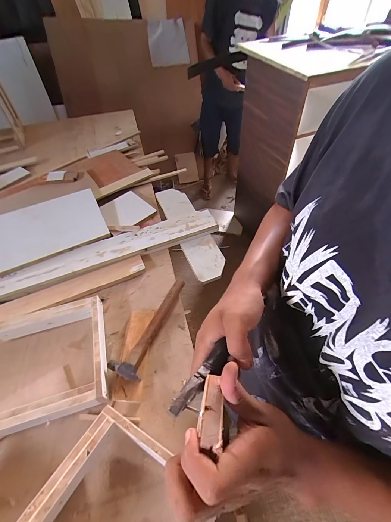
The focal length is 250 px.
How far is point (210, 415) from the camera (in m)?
0.220
